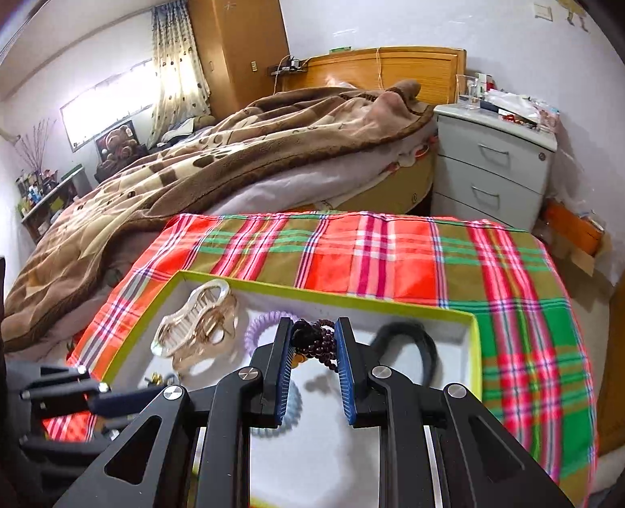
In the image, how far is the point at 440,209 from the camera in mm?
797

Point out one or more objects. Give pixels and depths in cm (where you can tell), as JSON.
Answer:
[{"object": "black band", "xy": [410, 344]}, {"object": "plaid cloth", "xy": [394, 259], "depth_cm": 23.9}, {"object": "brown blanket", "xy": [193, 162], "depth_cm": 74.4}, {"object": "grey two-drawer nightstand", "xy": [491, 170], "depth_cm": 57.1}, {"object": "dark purple bead bracelet", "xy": [314, 340]}]

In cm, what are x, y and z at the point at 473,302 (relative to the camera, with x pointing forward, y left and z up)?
(18.8, -14.6, -4.2)

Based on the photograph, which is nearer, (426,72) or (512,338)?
(512,338)

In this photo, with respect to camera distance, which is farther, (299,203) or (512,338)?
(299,203)

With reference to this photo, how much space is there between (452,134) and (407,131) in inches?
6.91

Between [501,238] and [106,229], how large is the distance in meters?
0.876

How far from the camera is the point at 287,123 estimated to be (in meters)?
0.913

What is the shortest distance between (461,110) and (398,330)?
746 millimetres

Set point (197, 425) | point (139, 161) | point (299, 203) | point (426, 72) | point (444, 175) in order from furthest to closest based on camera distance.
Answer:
point (139, 161), point (426, 72), point (444, 175), point (299, 203), point (197, 425)

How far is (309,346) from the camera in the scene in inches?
4.84

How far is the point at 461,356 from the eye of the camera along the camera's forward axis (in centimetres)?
15.3

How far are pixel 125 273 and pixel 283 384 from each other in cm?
52.8

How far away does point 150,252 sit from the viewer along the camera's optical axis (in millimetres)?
335

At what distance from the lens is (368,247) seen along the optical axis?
0.251 meters

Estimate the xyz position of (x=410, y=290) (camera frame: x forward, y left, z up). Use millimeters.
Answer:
(211, -88, -33)

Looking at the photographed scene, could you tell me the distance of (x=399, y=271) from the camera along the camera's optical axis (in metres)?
0.228

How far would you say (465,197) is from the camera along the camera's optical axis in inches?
27.28
